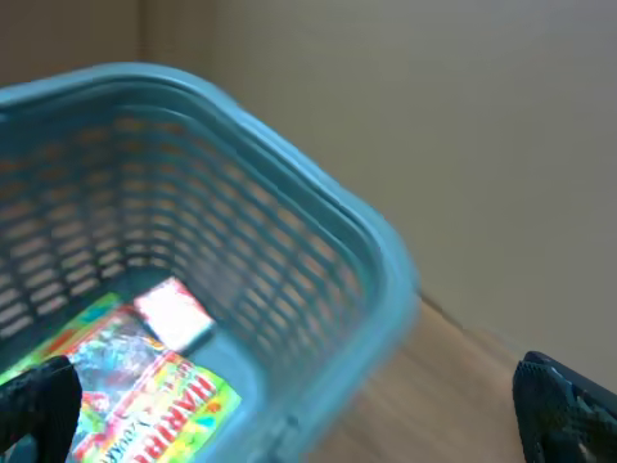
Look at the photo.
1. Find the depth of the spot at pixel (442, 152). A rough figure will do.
50 cm
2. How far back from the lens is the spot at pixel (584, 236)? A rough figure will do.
45 cm
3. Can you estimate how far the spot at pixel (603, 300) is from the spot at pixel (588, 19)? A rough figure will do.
30 cm
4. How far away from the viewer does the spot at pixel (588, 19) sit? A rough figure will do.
35 cm
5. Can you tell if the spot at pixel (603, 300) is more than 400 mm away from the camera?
yes
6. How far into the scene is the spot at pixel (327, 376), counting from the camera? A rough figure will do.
22 cm
